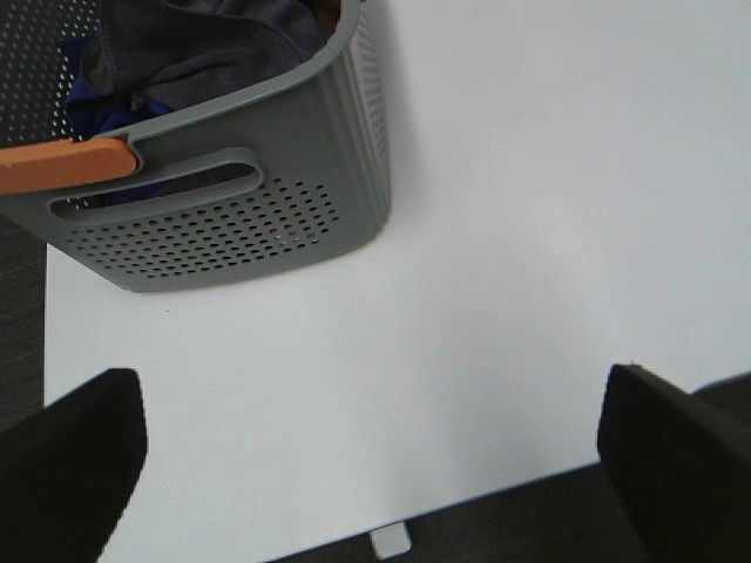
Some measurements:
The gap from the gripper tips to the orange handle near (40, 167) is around 24 cm.
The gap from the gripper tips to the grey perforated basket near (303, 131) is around 21 cm.
